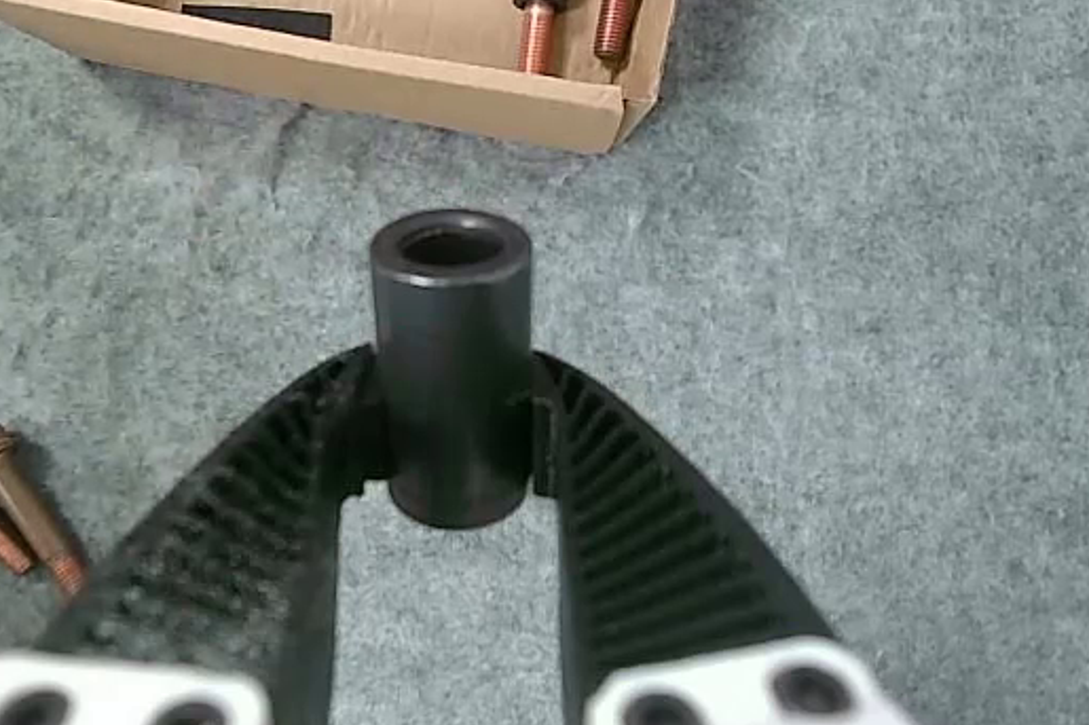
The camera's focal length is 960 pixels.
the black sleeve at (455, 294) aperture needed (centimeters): 2
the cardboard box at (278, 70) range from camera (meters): 0.28
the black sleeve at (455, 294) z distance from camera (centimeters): 12
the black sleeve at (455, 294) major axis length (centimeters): 4
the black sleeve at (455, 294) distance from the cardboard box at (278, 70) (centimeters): 18
